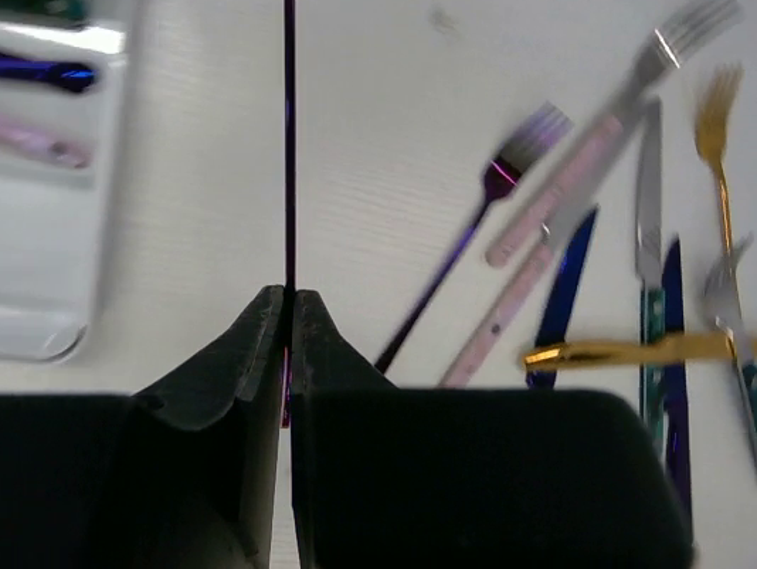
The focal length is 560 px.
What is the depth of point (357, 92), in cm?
29.4
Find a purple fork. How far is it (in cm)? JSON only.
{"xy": [546, 125], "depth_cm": 32.5}
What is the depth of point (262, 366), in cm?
9.1
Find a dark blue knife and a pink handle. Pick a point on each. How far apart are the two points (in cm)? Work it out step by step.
Dark blue knife: pixel (554, 321), depth ≈ 33.8 cm
Pink handle: pixel (583, 158), depth ≈ 32.7 cm
Offset across the image ≈ 9.9 cm
Depth offset = 33.8 - 32.7 = 1.1 cm
Distance = √(offset across the image² + depth offset²) = √(9.9² + 1.1²) = 10.0 cm
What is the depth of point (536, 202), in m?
0.324
